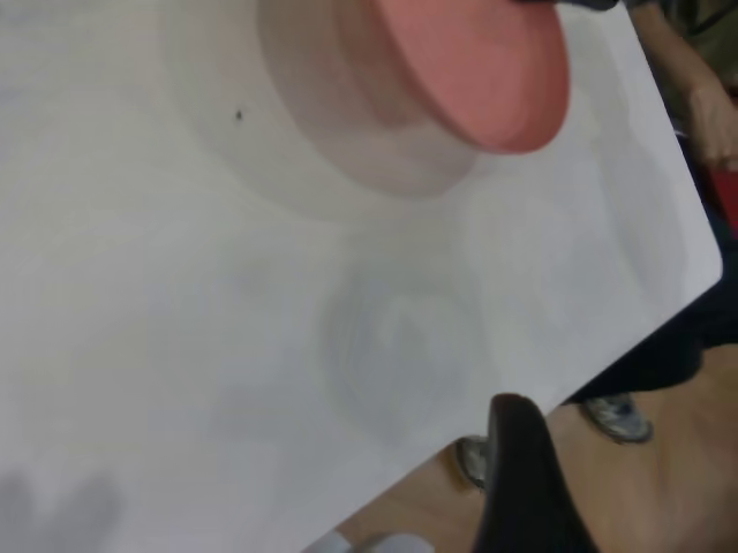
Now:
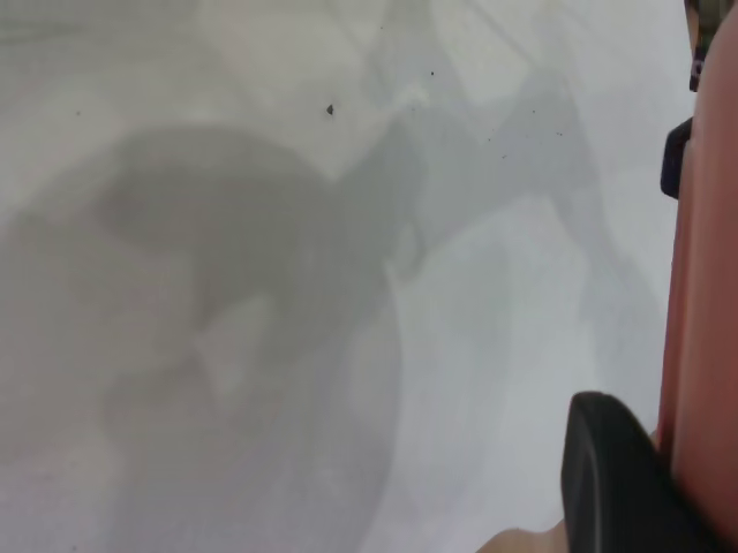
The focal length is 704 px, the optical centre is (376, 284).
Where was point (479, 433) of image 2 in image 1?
[422, 357]
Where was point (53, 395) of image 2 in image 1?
[39, 342]
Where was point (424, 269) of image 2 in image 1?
[347, 227]
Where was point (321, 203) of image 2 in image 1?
[240, 185]
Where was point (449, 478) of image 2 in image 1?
[397, 394]
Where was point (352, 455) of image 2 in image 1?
[298, 377]
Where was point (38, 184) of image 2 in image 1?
[7, 197]
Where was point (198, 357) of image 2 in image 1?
[150, 309]
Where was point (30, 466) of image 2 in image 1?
[29, 391]
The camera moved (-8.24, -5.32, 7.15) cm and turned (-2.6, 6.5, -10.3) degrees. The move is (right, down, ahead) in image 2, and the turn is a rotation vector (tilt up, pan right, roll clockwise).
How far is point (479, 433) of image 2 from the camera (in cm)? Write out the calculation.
Match in image 1: (422, 357)
Lens distortion: small
Corrected for the turn = (422, 357) rotated by (2.6, -6.5, 10.3) degrees = (332, 325)
Parallax in x = 332 - 479 = -147 px
Pixels from centre = 332 - 376 = -44 px
Depth = (focal length * move right - pixels from centre * move ahead) / parallax = (704 * (-8.24) - (-44) * 7.15) / (-147) = (-5800.96 - (-314.6)) / (-147) = -5486.36 / (-147) = 37.3 cm
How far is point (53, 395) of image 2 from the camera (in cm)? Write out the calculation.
Match in image 1: (39, 342)
Lens distortion: small
Corrected for the turn = (39, 342) rotated by (2.6, -6.5, 10.3) degrees = (-67, 240)
Parallax in y = 240 - 395 = -155 px
Pixels from centre = 240 - 284 = -44 px
Depth = (focal length * move down - pixels from centre * move ahead) / parallax = (704 * (-5.32) - (-44) * 7.15) / (-155) = (-3745.28 - (-314.6)) / (-155) = -3430.68 / (-155) = 22.1 cm
